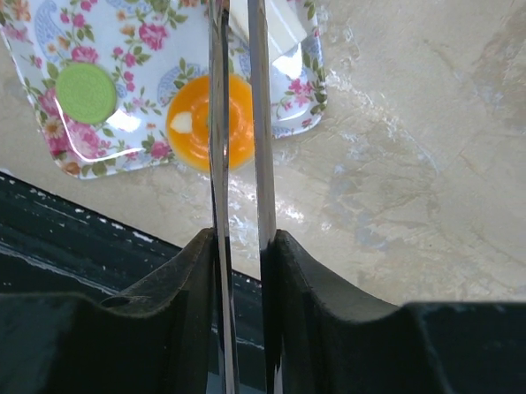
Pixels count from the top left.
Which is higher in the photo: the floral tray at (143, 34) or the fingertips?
The floral tray at (143, 34).
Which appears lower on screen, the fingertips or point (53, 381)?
Point (53, 381).
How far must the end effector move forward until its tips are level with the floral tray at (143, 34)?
166 mm.
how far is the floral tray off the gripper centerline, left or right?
75 mm left.
